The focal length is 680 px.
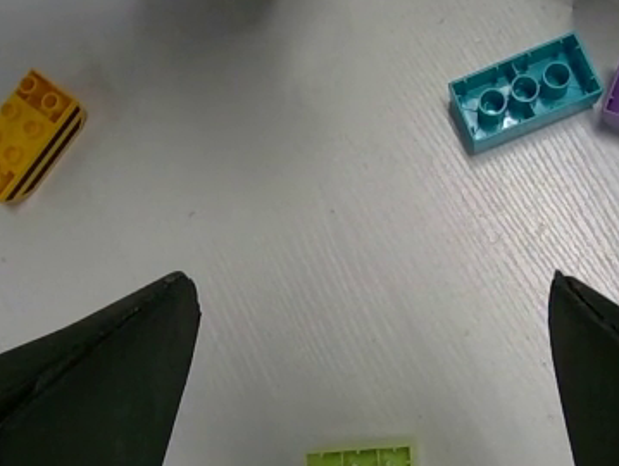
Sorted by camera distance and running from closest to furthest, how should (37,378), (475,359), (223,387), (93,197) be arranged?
1. (37,378)
2. (475,359)
3. (223,387)
4. (93,197)

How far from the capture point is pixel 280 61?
0.351m

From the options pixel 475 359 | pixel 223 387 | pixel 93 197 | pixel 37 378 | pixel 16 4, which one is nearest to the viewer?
pixel 37 378

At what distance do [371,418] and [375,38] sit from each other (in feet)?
0.613

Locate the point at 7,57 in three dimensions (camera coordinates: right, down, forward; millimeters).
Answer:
(-163, -96, 388)

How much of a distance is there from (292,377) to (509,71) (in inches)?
7.00

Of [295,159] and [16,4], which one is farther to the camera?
[16,4]

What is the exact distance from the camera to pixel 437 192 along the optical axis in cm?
32.3

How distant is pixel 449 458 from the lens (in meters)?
0.305

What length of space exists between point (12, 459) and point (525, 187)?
0.271 m

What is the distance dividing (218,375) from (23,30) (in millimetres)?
218

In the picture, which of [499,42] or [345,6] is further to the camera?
[345,6]

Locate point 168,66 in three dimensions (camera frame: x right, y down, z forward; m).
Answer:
(-0.073, -0.088, 0.365)

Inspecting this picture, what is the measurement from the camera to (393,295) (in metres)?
0.321

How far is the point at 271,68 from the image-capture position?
0.351 meters

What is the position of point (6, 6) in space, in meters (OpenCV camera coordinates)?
(-0.166, -0.126, 0.393)

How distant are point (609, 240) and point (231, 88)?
20.3 centimetres

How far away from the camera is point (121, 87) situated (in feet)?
1.212

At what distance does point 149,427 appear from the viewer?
0.128m

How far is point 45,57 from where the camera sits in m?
0.383

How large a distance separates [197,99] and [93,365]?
270 millimetres

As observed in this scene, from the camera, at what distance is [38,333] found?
36.1 cm
